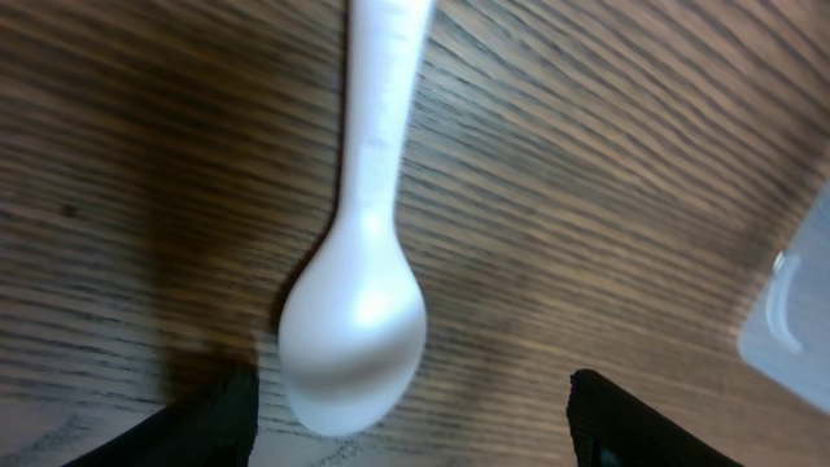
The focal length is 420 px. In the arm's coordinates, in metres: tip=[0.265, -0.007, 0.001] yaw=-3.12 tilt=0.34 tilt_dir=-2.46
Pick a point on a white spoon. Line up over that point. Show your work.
White spoon: pixel (353, 323)
Going straight down, the gripper lands at: (399, 356)
Gap right in the image ≈ -0.012 m
Gap up in the image ≈ 0.011 m
Image right, in the arm's axes = (cos(yaw), sin(yaw)) = (cos(-3.12), sin(-3.12)) = (-1.000, -0.022)
Image up, in the arm's axes = (-sin(yaw), cos(yaw)) = (0.022, -1.000)
Move = gap right × image right + gap up × image up = -0.012 × (-1.000, -0.022) + 0.011 × (0.022, -1.000) = (0.012, -0.011) m
New position = tip + move = (0.265, -0.007) + (0.012, -0.011) = (0.277, -0.018) m
Distance to move = √(0.012² + (-0.011)²) = 0.016 m
Lined up already (within 0.02 m)? 0.016 < 0.02, so yes
